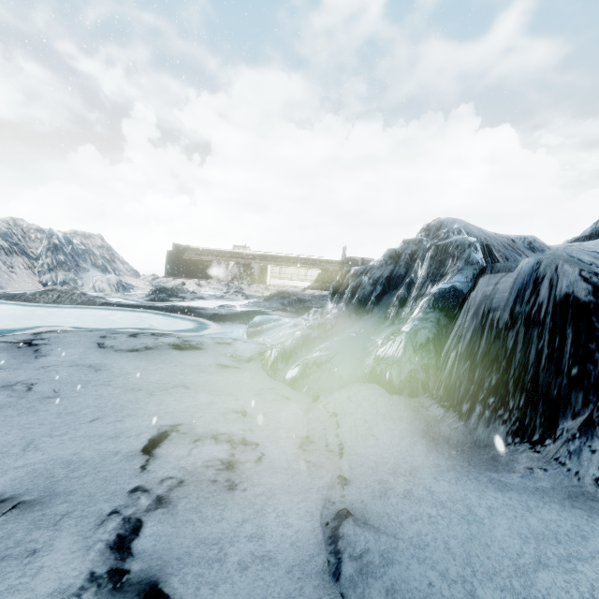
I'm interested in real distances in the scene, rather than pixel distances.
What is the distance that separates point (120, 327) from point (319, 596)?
14484mm

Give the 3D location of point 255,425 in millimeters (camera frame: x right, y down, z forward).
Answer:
(-774, 2192, 5215)

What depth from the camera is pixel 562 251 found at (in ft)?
13.4

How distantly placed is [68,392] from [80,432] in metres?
1.79

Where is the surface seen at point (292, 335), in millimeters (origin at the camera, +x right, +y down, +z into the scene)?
(-257, 1317, 10945)

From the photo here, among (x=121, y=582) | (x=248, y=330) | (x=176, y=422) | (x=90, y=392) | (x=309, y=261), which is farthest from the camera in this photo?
(x=309, y=261)

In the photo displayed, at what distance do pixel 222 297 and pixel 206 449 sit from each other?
2510 cm

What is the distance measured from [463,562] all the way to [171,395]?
548cm

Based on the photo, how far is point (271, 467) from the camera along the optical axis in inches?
160

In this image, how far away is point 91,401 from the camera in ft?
18.6

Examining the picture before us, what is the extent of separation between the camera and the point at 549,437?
11.4ft

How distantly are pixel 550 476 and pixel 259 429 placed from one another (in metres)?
3.86

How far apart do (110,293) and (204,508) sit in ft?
81.1

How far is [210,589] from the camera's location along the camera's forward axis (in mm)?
2395

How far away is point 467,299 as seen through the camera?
504cm

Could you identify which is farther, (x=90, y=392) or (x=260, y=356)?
(x=260, y=356)

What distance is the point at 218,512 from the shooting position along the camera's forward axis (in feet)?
10.5

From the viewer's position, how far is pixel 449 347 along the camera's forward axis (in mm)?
5195

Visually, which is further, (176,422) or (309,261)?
(309,261)

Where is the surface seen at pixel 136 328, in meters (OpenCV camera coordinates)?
(-7.43, 1.30, 13.62)

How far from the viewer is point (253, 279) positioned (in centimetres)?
4841

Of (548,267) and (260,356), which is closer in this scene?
(548,267)

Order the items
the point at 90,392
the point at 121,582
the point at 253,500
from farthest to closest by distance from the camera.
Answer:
the point at 90,392, the point at 253,500, the point at 121,582
